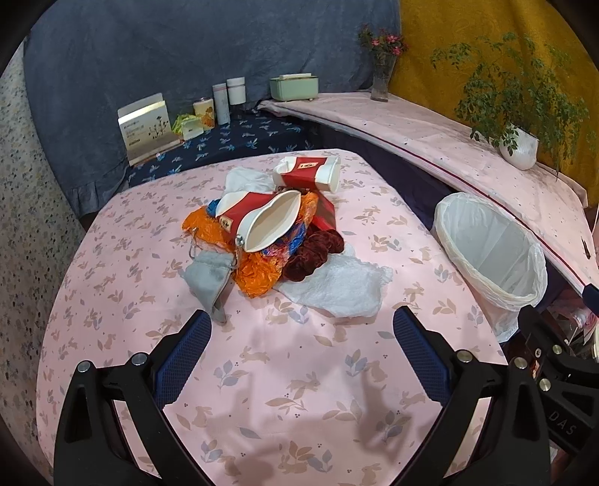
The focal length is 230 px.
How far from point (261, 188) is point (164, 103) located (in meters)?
0.752

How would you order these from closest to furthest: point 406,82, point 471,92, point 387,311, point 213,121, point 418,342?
point 418,342, point 387,311, point 471,92, point 213,121, point 406,82

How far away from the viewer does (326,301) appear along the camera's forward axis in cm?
22.7

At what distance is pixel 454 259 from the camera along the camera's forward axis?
26.6 centimetres

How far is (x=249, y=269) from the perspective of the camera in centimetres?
24.3

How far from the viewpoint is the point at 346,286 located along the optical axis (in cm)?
23.5

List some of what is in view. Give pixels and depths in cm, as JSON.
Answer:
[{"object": "table", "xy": [285, 404], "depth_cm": 17.0}, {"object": "white crumpled tissue", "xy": [337, 288], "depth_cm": 23.7}, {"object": "crushed red-and-white paper cup", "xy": [262, 221], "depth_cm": 23.2}, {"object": "grey cloth pouch", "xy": [208, 279], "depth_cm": 24.9}, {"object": "dark red scrunchie", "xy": [313, 252], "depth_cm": 23.6}]

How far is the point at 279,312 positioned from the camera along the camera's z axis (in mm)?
240

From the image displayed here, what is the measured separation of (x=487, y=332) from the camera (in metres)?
0.194

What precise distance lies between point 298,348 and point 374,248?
0.556 ft

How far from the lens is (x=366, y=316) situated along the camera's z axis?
0.708 ft

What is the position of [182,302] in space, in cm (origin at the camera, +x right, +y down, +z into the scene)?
(-14.4, 7.3, 24.7)

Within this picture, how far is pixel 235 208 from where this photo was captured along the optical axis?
259 mm

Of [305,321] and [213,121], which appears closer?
[305,321]

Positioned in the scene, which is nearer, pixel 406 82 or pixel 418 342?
pixel 418 342

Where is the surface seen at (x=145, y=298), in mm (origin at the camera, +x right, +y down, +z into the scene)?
(-205, 73, 248)

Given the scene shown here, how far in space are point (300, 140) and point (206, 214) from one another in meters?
0.610

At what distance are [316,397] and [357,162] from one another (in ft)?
1.534
